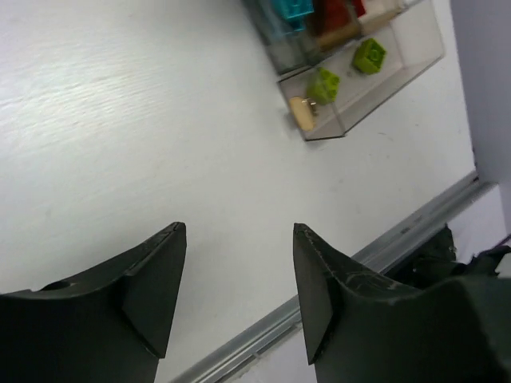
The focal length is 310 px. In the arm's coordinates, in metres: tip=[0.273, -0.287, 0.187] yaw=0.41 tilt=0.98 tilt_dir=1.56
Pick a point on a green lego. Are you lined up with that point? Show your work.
Green lego: at (370, 56)
Spot straight below the gripper: (150, 209)
Error right in the image ≈ 0.266 m
Error up in the image ≈ 0.189 m
Image right, in the arm's axes = (cos(yaw), sin(yaw)) = (cos(0.41), sin(0.41)) = (0.917, 0.399)
Image up, in the arm's axes = (-sin(yaw), cos(yaw)) = (-0.399, 0.917)
Move = error right * image right + error up * image up = 0.266 * (0.917, 0.399) + 0.189 * (-0.399, 0.917) = (0.169, 0.279) m
Goal = tip + move = (0.273, -0.287) + (0.169, 0.279) = (0.442, -0.008) m
Distance to move = sqrt(0.169^2 + 0.279^2) = 0.326 m
Lined up (within 0.02 m)? 0.326 >= 0.02, so no
